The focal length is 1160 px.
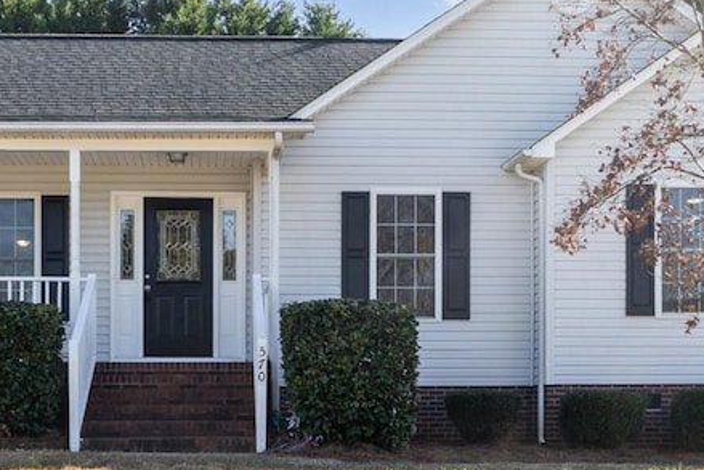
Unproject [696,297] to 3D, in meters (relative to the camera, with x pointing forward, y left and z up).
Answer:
(13.43, -3.86, -0.70)

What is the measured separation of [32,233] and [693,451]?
27.1 feet

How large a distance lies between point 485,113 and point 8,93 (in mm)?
5980

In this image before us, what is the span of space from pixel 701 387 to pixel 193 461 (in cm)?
621

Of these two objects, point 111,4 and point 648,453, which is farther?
point 111,4

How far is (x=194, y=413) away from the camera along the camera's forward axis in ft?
40.4

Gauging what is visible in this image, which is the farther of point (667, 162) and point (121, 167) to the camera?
point (121, 167)

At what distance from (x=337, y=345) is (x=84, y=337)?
2810mm

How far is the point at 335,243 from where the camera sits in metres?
13.8

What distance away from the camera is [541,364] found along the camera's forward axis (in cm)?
1366

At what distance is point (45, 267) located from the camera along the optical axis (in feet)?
47.3

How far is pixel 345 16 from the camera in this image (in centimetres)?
3233

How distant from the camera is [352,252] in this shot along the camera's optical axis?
45.1 feet

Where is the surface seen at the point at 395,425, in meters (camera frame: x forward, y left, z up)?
(11.59, -0.42, -1.90)

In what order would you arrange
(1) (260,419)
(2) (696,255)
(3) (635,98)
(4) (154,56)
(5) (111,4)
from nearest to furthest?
1. (2) (696,255)
2. (1) (260,419)
3. (3) (635,98)
4. (4) (154,56)
5. (5) (111,4)

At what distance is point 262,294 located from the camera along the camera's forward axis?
12367 millimetres

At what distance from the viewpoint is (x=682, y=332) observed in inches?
540

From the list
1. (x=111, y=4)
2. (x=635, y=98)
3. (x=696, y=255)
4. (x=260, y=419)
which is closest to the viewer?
(x=696, y=255)

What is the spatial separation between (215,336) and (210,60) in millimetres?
4110

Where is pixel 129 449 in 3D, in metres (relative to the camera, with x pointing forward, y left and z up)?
(11.23, 2.19, -2.11)

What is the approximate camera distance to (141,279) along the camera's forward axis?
1451cm

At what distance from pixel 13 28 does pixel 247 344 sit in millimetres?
19031

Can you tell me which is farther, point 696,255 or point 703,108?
point 703,108
